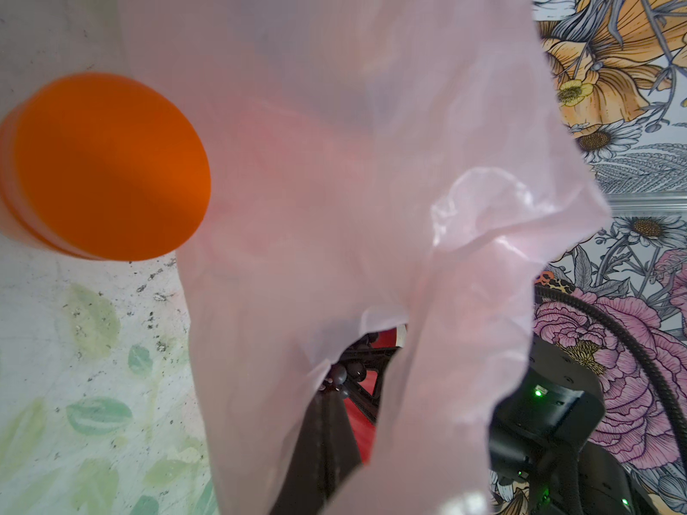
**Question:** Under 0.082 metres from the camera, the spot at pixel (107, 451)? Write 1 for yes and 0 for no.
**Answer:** 0

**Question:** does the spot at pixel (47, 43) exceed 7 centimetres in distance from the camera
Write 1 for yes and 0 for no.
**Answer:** 1

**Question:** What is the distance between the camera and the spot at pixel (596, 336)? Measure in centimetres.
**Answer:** Approximately 70.6 centimetres.

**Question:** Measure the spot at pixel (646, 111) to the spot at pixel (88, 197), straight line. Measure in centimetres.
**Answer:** 81.1 centimetres

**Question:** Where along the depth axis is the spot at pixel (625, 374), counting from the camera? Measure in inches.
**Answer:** Depth: 26.1 inches.

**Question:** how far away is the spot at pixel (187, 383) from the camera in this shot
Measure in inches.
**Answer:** It's about 8.4 inches away.

